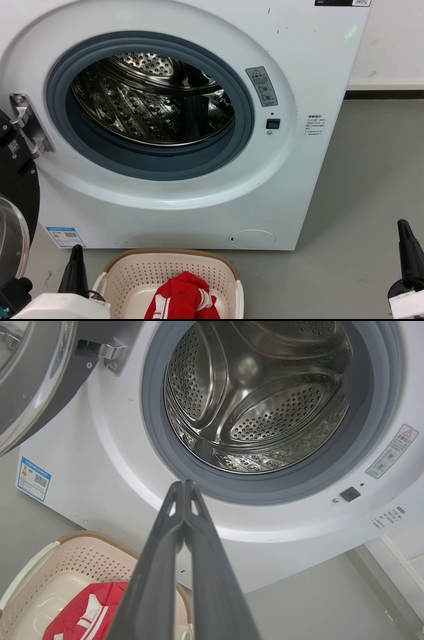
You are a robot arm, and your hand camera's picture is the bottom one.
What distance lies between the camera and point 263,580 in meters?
0.523

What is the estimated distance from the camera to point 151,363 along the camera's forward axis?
0.953 feet

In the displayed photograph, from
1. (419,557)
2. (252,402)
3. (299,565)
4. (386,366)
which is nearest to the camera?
(386,366)

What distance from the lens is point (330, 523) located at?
16.02 inches

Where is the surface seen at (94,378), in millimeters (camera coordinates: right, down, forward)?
(-175, -152, 304)

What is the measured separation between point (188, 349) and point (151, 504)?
46.8 centimetres

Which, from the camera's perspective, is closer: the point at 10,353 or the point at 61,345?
the point at 61,345

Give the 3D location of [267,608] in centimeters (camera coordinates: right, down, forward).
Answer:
(19.1, 44.1, 78.5)

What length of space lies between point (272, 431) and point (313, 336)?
0.274 meters

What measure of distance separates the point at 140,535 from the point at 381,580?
169.3 centimetres

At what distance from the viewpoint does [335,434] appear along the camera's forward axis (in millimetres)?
374

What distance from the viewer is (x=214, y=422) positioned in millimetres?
731

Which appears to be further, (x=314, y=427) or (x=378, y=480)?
(x=314, y=427)

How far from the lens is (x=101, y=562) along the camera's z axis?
442 millimetres

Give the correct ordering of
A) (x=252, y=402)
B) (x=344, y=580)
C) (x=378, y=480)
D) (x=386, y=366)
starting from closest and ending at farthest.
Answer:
1. (x=386, y=366)
2. (x=378, y=480)
3. (x=252, y=402)
4. (x=344, y=580)

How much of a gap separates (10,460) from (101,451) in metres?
0.341

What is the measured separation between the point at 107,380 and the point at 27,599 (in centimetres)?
41.1

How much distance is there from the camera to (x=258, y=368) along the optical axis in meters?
0.620

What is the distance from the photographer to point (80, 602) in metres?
0.405

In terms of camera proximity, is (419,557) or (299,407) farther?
(419,557)

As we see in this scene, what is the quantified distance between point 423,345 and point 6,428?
41.7 cm

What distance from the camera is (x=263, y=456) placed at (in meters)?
0.735

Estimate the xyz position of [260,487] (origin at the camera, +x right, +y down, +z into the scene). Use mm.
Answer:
(88, 13, 415)
